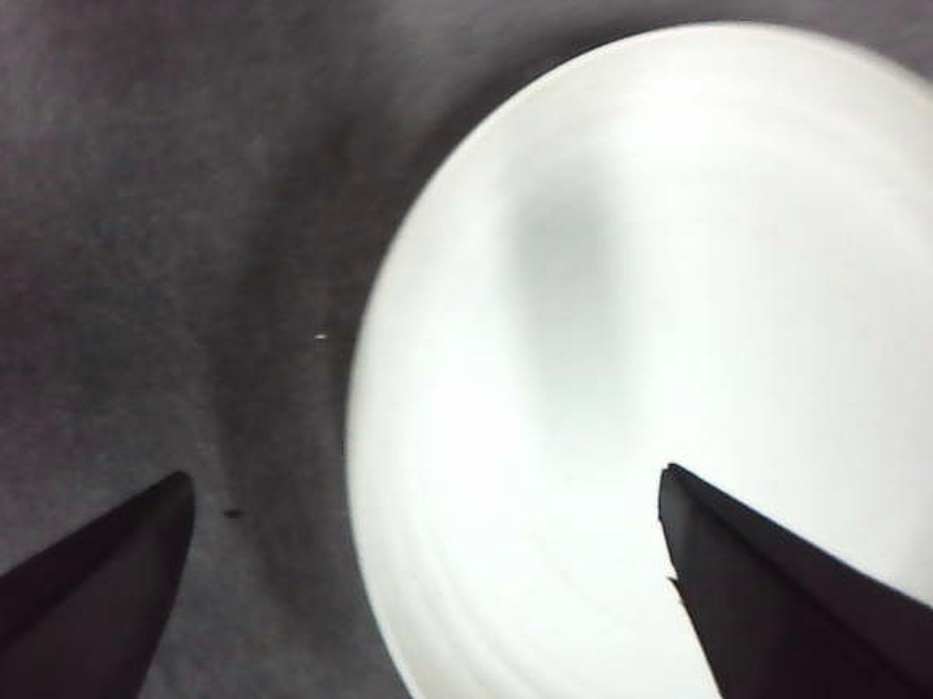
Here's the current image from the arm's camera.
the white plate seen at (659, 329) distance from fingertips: 10.0 cm
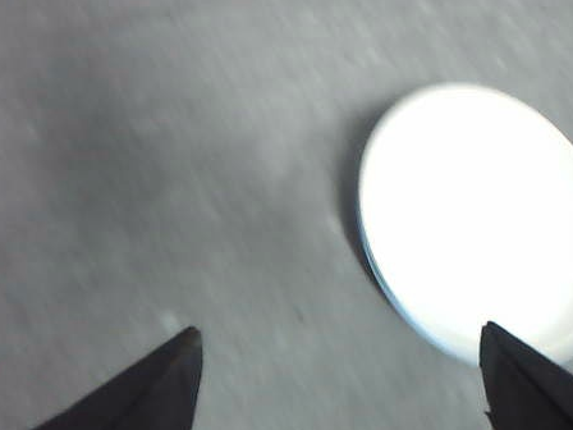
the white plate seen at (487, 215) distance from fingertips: 33.1 cm
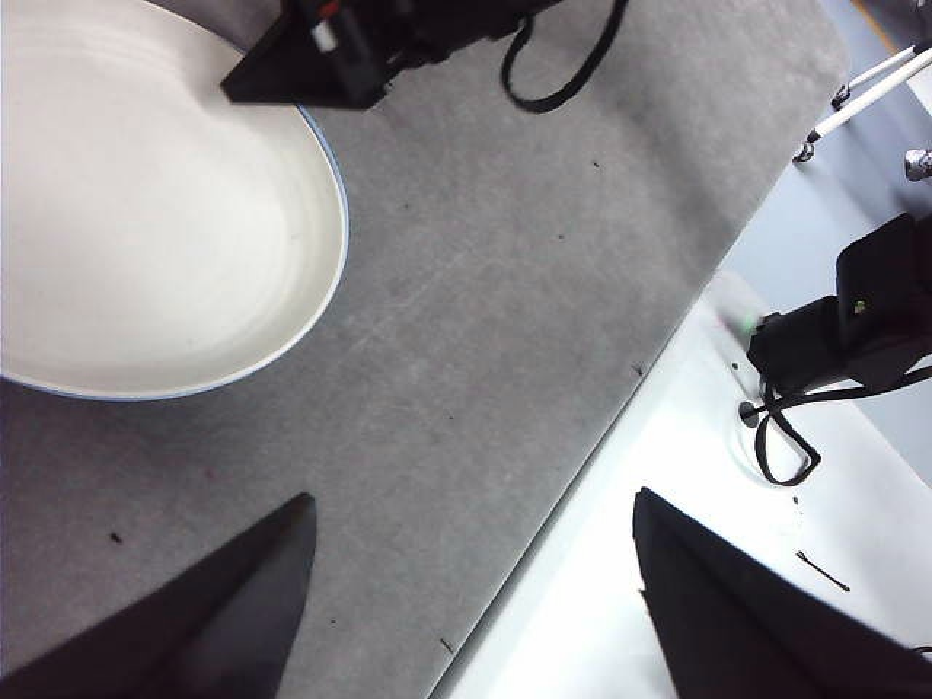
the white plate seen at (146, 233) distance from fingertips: 25.1 cm
